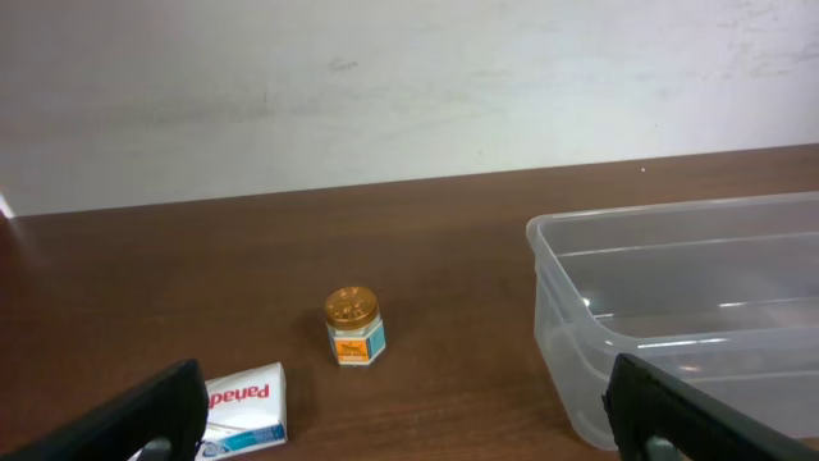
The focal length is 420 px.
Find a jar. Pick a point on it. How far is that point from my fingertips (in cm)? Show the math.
Where the fingertips would meet: at (407, 378), depth ~ 9.5 cm
Jar: at (351, 306), depth ~ 29.8 cm
Ahead = object depth - fingertip depth = 29.8 - 9.5 = 20.3 cm
Right of the fingertips ~ -4.2 cm
Down from the fingertips ~ 2.0 cm
Distance = sqrt(ahead**2 + right**2 + down**2) = sqrt(20.3**2 + (-4.2)**2 + 2.0**2) = 20.8 cm
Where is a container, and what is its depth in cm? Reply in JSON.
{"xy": [678, 283], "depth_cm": 32.6}
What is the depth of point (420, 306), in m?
0.373
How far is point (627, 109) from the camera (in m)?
0.599
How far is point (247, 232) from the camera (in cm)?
51.8
